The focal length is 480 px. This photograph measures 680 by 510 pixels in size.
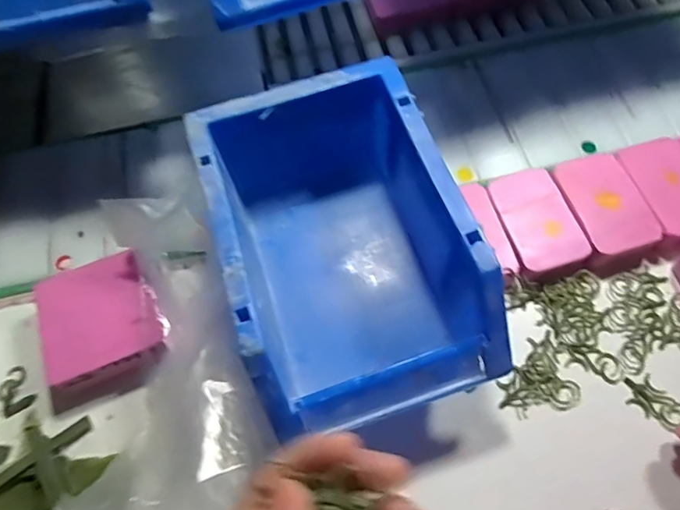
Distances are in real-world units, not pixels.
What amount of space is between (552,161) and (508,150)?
32 millimetres

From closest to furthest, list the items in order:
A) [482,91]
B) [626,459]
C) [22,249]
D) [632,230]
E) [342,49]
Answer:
[626,459] → [632,230] → [22,249] → [482,91] → [342,49]

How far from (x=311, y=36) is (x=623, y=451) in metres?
0.389

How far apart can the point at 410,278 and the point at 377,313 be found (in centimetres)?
3.1

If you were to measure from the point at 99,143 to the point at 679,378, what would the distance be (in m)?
0.432

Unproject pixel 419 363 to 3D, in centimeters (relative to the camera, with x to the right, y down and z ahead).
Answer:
(4.0, 5.4, 23.9)

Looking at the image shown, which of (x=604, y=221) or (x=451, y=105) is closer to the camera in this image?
(x=604, y=221)

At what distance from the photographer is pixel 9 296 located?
337mm

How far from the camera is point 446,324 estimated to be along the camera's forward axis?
0.287 m

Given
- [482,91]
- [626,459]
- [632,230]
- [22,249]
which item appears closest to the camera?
[626,459]

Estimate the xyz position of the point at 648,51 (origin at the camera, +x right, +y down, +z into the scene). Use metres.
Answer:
(0.250, -0.165, 0.386)

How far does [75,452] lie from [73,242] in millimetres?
139

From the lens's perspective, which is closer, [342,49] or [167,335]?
[167,335]

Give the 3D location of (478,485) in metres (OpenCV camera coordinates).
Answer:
(0.078, 0.130, 0.273)

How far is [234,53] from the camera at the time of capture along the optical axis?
42.5 cm

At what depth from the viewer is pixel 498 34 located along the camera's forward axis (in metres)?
0.416

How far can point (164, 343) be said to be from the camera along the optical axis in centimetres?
29.2

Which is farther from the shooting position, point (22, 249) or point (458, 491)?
point (22, 249)

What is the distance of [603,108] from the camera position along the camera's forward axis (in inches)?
14.45

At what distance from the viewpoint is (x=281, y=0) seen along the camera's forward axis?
0.249 meters

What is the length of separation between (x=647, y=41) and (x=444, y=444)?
1.187 ft

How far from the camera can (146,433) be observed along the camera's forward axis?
0.288 m

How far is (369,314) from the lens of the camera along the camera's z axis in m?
0.295
